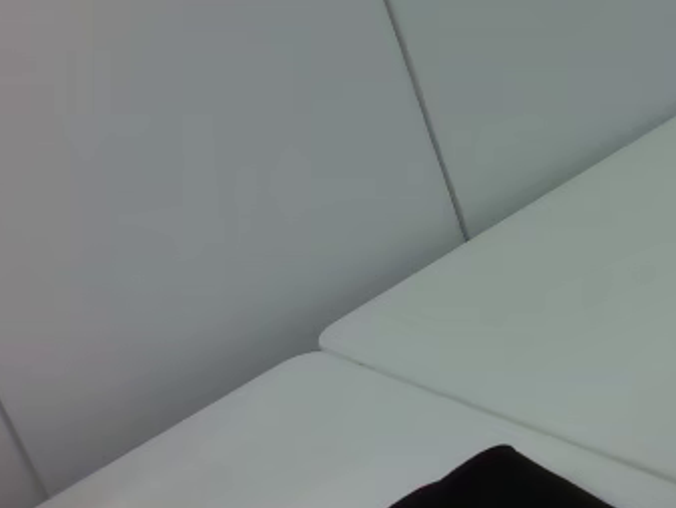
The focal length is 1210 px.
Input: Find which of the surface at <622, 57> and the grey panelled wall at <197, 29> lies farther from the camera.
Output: the surface at <622, 57>
